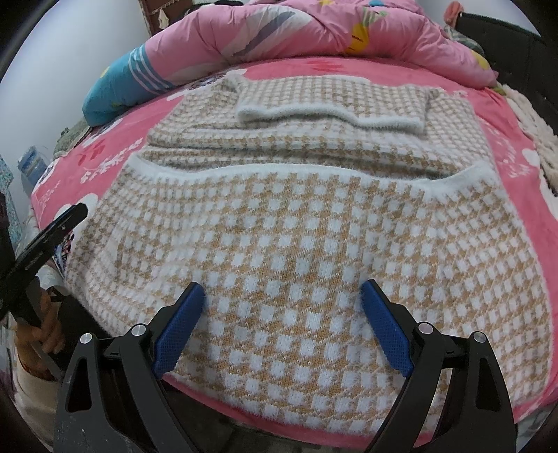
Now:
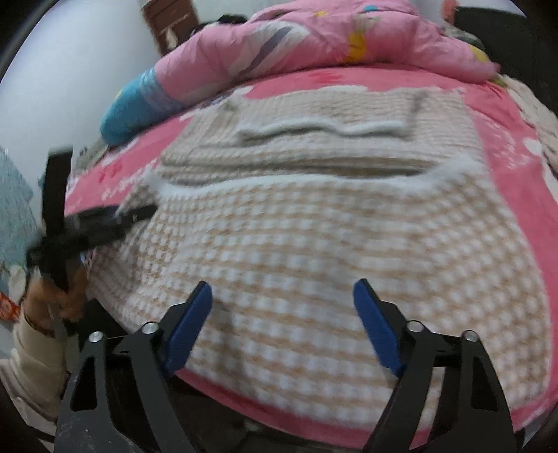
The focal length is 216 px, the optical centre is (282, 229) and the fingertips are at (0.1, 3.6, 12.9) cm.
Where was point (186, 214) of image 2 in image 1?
[180, 203]
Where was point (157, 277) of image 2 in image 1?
[147, 278]
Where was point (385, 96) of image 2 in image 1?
[396, 91]
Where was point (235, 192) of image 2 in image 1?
[243, 180]
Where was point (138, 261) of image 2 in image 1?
[123, 257]
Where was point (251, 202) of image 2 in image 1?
[265, 194]
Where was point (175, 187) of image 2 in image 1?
[165, 170]
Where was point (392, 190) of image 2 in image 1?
[417, 192]
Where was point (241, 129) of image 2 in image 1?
[243, 109]
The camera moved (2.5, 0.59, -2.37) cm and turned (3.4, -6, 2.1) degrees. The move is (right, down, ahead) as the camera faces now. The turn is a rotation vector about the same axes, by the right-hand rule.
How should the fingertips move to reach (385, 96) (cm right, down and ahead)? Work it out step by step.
In image 1: (396, 91)
Lens distortion: too large to triangulate
Depth ≈ 22.0 cm
Right of the camera ≈ 13.7 cm
Down from the camera ≈ -17.5 cm
Offset = (right, down, depth) − fingertips = (13.7, -17.5, 22.0) − (0.1, 3.6, 12.9) = (13.6, -21.1, 9.1) cm
Between the fingers? no
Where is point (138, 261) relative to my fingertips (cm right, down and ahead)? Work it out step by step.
In image 1: (123, 257)
Lens distortion: too large to triangulate
Depth ≈ 17.8 cm
Right of the camera ≈ -14.4 cm
Down from the camera ≈ 3.2 cm
Offset = (right, down, depth) − fingertips = (-14.4, 3.2, 17.8) − (0.1, 3.6, 12.9) = (-14.5, -0.4, 4.9) cm
Between the fingers? no
